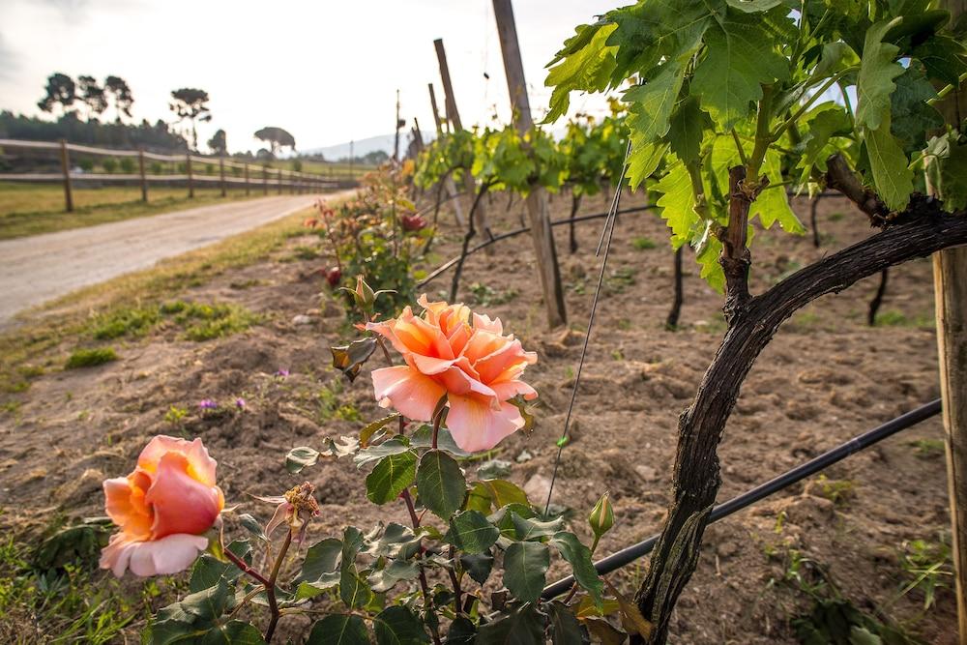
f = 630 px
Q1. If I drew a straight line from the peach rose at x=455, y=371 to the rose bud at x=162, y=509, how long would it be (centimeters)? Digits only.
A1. 17.8

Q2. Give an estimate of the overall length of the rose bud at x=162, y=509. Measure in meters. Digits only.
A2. 0.089

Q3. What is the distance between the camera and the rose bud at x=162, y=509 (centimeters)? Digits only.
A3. 34.7

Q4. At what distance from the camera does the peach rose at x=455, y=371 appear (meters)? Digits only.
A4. 0.368

